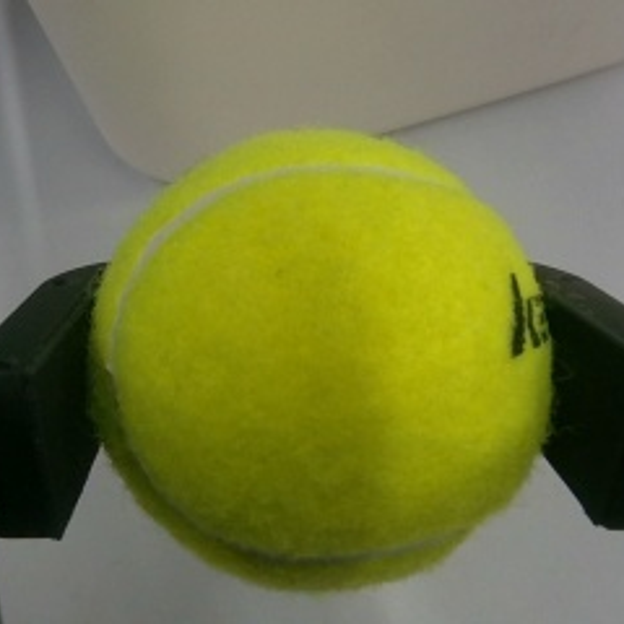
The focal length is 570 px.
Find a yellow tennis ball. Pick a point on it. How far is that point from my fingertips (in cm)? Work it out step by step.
Where the fingertips would meet: pixel (311, 344), depth ~ 11.2 cm
Yellow tennis ball: pixel (323, 344), depth ~ 7.2 cm
Forward = object depth - fingertip depth = 7.2 - 11.2 = -4.0 cm
Right of the fingertips ~ -0.2 cm
Down from the fingertips ~ -0.2 cm
Total distance = sqrt(forward**2 + right**2 + down**2) = sqrt((-4.0)**2 + (-0.2)**2 + (-0.2)**2) = 4.0 cm
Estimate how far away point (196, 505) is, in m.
0.08
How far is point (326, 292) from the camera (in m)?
0.07
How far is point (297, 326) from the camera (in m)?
0.07
